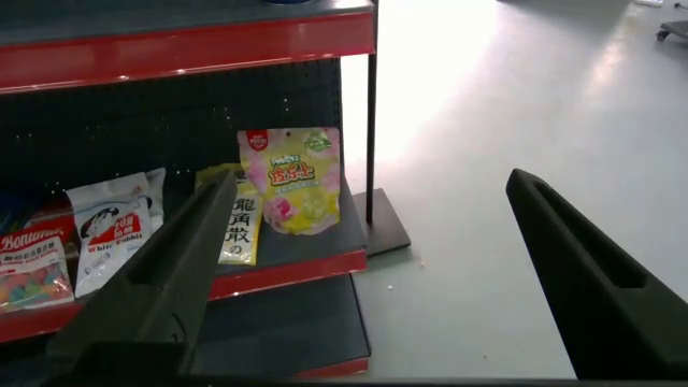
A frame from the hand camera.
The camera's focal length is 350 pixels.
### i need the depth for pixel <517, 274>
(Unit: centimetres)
123.7 centimetres

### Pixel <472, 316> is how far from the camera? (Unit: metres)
1.132 metres

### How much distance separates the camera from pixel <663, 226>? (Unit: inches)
55.7 inches

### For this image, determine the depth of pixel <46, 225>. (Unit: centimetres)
66.1 centimetres

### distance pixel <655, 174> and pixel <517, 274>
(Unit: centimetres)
96.4 centimetres

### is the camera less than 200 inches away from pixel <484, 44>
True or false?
true

